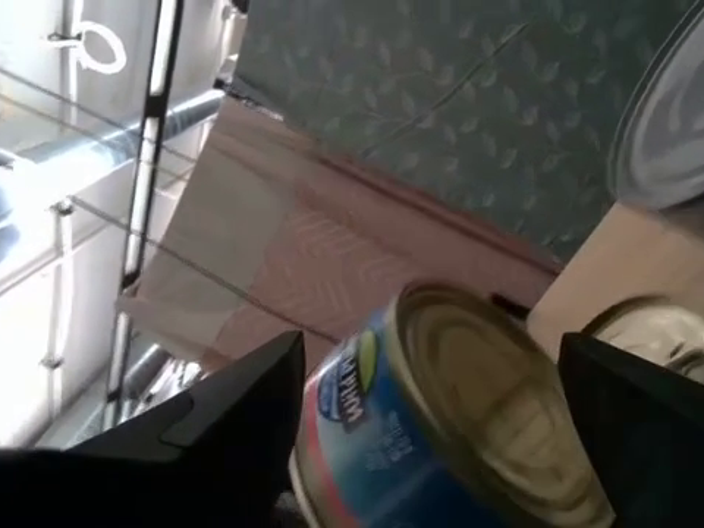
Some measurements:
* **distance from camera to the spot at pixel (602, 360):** 3 in
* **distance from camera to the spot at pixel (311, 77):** 62 in
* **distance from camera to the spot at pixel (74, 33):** 104 in
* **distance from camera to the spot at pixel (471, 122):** 60 in
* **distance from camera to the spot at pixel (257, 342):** 63 in
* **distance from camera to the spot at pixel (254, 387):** 3 in
